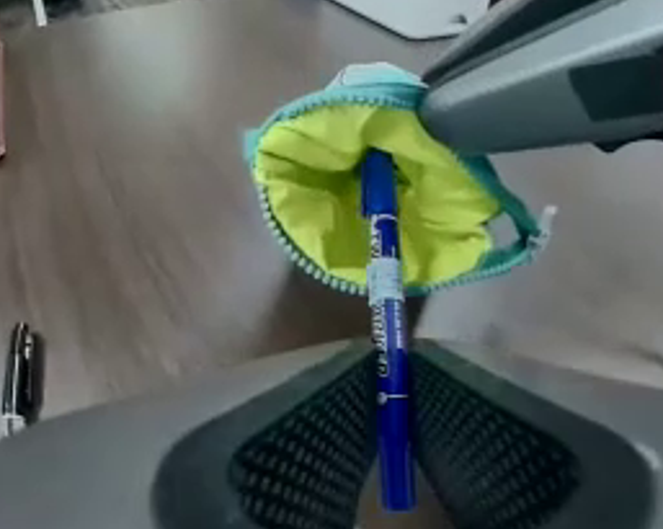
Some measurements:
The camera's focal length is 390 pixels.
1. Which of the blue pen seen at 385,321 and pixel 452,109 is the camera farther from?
The blue pen seen at 385,321
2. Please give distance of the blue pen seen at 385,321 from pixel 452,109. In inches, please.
Approximately 2.9 inches
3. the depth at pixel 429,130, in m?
Approximately 0.118 meters
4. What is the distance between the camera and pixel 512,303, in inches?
Approximately 9.3 inches
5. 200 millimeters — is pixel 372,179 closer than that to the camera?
Yes
